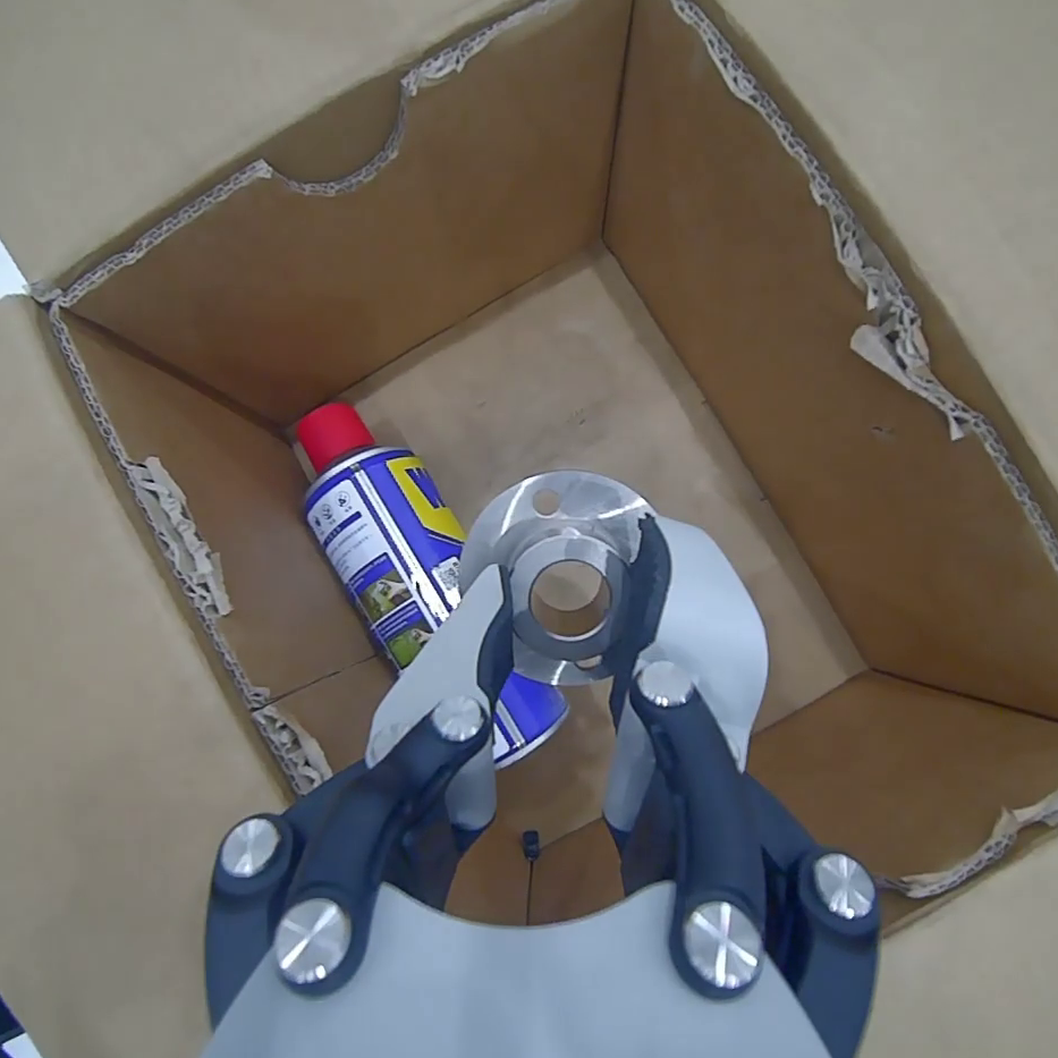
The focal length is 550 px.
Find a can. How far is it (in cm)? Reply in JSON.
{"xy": [381, 521], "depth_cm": 24.5}
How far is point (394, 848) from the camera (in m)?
0.073
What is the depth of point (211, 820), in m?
0.153
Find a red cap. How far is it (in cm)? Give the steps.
Location: (330, 429)
Endpoints: (303, 449), (359, 418)
Apparent span = sqrt((359 - 303)^2 + (449 - 418)^2) = 64 px
Physical span ≈ 3.1 cm
Distance = focal length * physical span / apparent span = 550 * 3.1 / 64 = 26.6 cm
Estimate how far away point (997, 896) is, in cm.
14.6
